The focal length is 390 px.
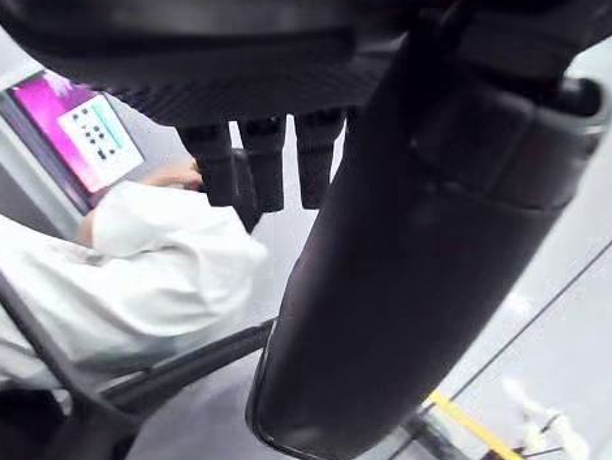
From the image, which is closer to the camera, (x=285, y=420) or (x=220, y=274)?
(x=285, y=420)

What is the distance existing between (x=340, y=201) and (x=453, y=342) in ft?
0.092

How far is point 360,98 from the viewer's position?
0.245 ft

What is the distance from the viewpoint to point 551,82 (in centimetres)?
5.1

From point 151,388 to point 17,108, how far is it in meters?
0.917

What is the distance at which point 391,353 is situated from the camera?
0.063m

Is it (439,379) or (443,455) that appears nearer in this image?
(439,379)

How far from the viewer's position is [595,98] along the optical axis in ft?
0.165

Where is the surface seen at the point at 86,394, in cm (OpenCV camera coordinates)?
(-19.5, 14.6, 33.5)

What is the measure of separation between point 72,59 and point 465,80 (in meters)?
0.051

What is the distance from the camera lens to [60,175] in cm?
89.8

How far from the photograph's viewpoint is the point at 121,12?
0.161ft

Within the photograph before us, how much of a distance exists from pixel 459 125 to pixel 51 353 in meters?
0.394

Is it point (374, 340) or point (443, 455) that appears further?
point (443, 455)

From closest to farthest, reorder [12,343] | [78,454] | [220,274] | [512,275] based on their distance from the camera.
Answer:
[512,275]
[78,454]
[12,343]
[220,274]

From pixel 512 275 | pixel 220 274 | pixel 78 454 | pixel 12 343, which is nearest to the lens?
pixel 512 275

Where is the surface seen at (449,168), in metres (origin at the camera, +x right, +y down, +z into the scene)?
(0.018, -0.008, 0.052)

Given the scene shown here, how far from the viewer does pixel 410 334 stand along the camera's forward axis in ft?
0.199

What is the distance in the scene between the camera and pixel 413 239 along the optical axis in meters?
0.055

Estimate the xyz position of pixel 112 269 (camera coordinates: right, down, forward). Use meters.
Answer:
(-0.307, 0.063, 0.609)

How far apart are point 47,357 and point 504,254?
1.283 ft

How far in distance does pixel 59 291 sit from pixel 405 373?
0.591 metres

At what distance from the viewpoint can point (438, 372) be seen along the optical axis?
65 mm
